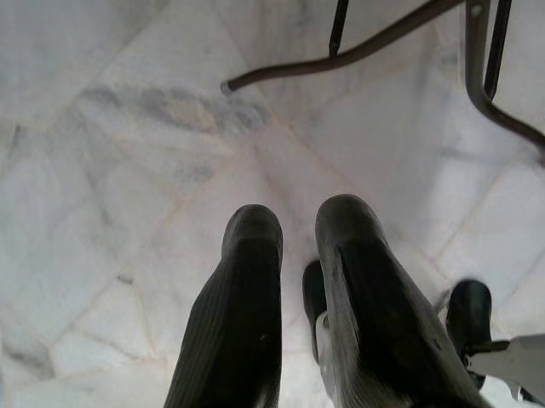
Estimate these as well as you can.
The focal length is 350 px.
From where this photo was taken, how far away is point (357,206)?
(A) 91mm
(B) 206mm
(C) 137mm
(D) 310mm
A
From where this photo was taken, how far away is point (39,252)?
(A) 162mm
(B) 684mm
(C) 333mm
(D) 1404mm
B
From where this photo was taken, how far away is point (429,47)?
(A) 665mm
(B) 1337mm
A
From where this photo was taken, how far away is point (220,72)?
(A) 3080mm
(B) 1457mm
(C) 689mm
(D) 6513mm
C
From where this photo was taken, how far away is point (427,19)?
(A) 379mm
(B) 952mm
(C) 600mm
A
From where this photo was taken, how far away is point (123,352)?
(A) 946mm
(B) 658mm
B
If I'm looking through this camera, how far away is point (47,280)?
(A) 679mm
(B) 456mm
A
